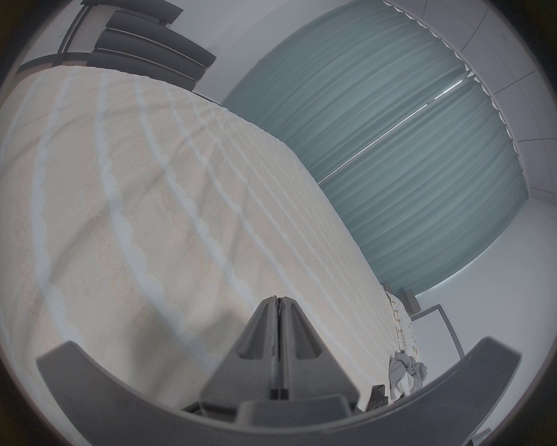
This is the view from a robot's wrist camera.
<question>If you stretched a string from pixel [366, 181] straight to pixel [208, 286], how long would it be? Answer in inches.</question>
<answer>57.8</answer>
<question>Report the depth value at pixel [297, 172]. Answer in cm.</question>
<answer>74.5</answer>
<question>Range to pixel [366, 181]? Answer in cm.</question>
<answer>122.5</answer>
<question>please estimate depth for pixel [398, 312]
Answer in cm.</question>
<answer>88.7</answer>
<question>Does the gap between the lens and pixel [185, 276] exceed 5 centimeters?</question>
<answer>yes</answer>
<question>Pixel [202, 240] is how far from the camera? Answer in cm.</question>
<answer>15.7</answer>
